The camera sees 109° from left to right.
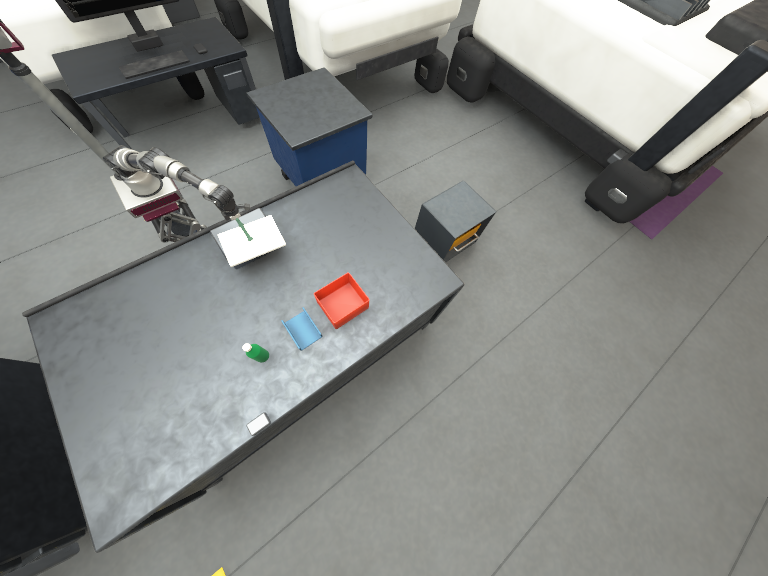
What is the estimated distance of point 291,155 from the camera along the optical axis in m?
2.289

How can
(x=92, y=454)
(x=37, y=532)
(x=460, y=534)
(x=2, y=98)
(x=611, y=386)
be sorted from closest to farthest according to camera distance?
(x=92, y=454), (x=37, y=532), (x=460, y=534), (x=611, y=386), (x=2, y=98)

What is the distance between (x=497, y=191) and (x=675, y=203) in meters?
2.252

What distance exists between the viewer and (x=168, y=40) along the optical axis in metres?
2.656

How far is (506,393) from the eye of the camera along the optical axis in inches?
90.98

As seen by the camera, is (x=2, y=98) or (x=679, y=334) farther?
(x=2, y=98)

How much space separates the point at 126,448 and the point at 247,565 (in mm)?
1247

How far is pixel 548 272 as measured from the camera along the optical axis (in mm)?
2834

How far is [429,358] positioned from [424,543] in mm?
1246

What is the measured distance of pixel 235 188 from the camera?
2.964 metres

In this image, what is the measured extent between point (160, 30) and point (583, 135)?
177.55 inches

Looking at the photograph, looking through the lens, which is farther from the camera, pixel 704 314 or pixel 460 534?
pixel 704 314

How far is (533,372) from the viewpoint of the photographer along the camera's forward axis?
2401 millimetres

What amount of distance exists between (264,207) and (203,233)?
383 mm

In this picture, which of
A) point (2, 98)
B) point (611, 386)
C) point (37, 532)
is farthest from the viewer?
point (2, 98)

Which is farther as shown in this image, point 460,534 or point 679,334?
point 679,334

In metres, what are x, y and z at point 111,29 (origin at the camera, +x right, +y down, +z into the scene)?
(-2.527, -2.398, 2.542)

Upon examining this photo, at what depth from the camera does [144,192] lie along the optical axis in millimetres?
1554

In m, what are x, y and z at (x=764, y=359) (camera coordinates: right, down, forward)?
(3.639, 0.684, 2.622)

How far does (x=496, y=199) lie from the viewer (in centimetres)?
318.8

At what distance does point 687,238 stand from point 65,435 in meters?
5.414

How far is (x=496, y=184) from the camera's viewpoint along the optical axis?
129.35 inches

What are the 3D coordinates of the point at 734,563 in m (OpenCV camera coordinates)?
(2.496, 1.962, 1.952)
